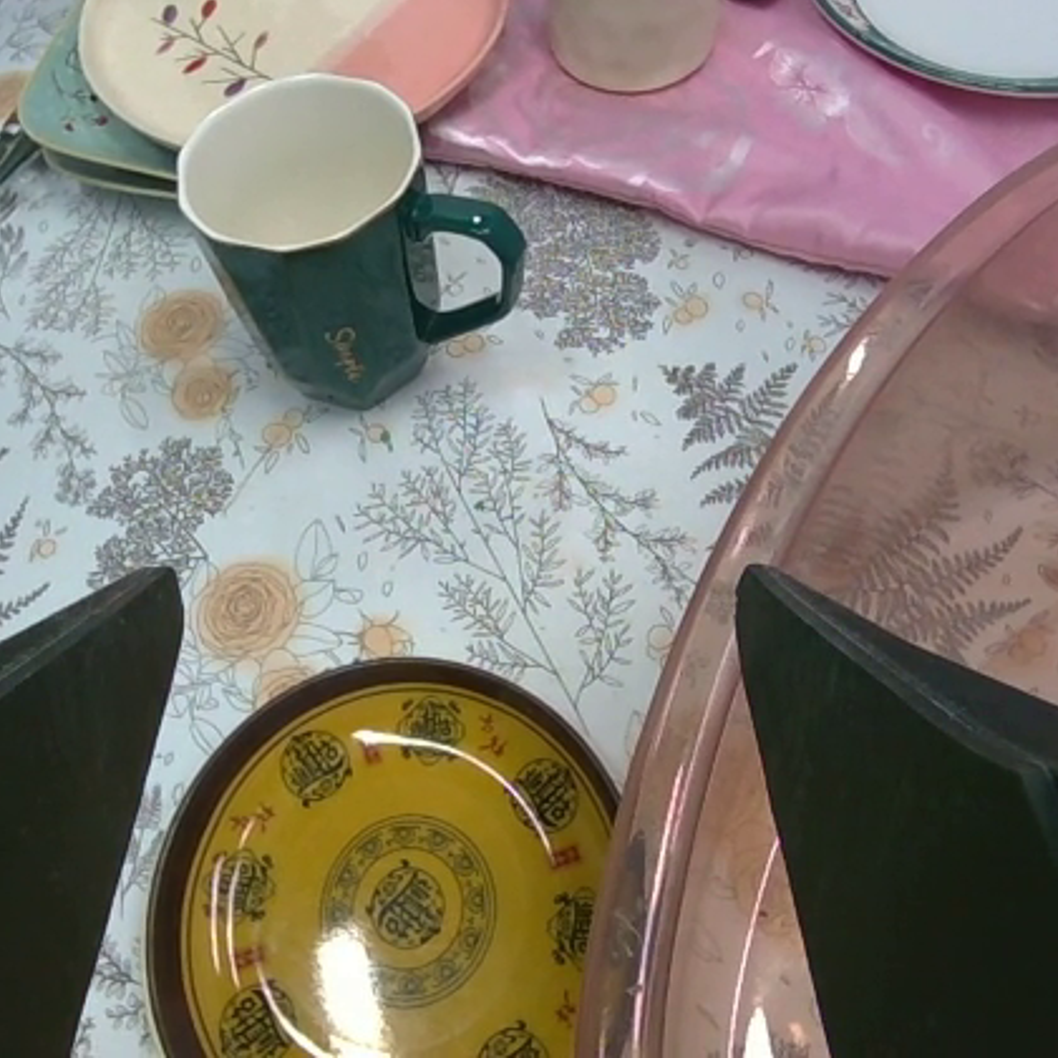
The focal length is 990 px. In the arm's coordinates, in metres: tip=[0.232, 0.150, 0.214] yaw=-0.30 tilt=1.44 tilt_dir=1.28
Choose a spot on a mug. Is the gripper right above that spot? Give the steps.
Mug: at (303, 195)
Spot straight below the gripper: (514, 847)
Error right in the picture ≈ -0.062 m
Error up in the picture ≈ 0.193 m
Picture right, in the arm's axes = (cos(yaw), sin(yaw)) = (cos(-0.30), sin(-0.30)) = (0.955, -0.296)
Picture up, in the arm's axes = (-sin(yaw), cos(yaw)) = (0.296, 0.955)
Move = error right · picture right + error up · picture up = -0.062 · (0.955, -0.296) + 0.193 · (0.296, 0.955) = (-0.002, 0.203) m
Goal = tip + move = (0.232, 0.150) + (-0.002, 0.203) = (0.230, 0.353) m
Distance to move = √((-0.002)² + 0.203²) = 0.203 m
Lined up (within 0.02 m)? 0.203 ≥ 0.02, so no
